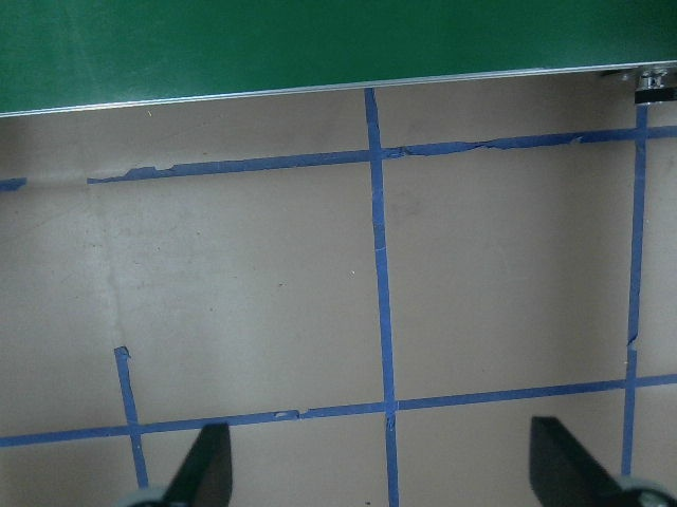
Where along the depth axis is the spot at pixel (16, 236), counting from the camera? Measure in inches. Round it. 17 inches.
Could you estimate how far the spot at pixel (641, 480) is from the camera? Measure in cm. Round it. 51 centimetres.
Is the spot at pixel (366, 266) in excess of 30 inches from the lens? No.
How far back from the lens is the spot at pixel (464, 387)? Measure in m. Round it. 0.48 metres.
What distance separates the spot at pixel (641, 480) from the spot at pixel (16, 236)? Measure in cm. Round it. 66 centimetres.
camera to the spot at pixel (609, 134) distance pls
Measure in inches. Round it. 17 inches.
